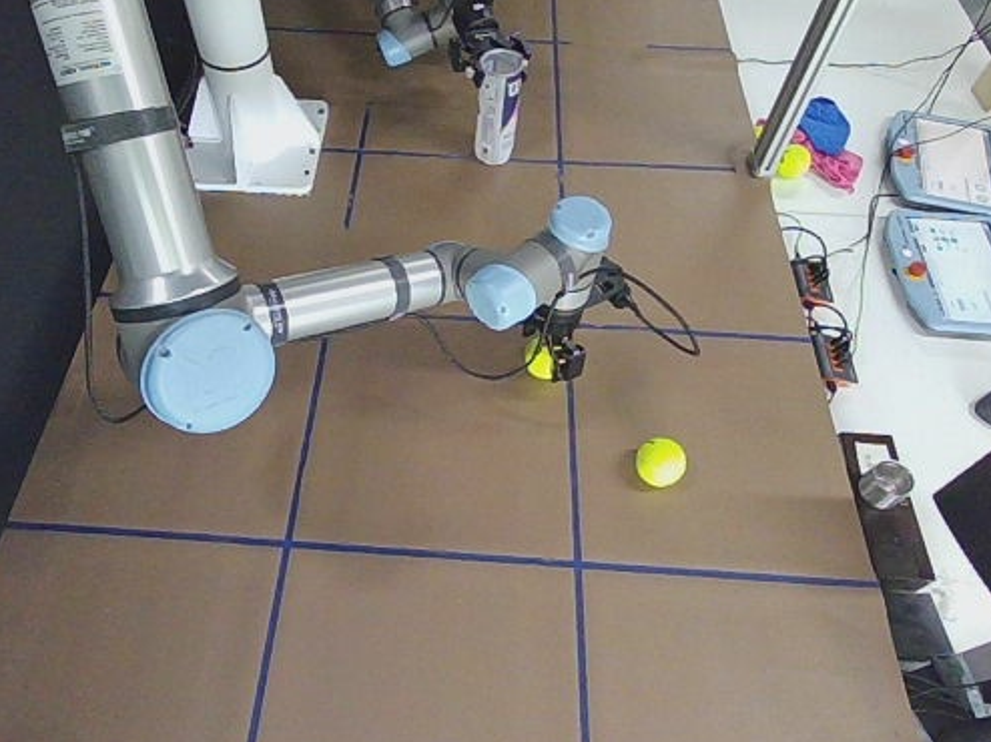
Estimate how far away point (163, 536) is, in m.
1.03
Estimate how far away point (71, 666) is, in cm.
93.2
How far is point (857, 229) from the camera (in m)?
1.50
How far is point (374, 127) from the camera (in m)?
1.52
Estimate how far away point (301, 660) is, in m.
0.94
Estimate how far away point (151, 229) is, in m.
0.63
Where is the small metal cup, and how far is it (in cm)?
(889, 484), 108.4 cm
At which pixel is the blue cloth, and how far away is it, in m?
(827, 127), 1.648 m
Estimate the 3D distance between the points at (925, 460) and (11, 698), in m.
1.38
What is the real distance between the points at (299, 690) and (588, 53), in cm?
142.7
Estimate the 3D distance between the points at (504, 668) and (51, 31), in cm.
84.0
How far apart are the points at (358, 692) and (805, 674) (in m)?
0.56
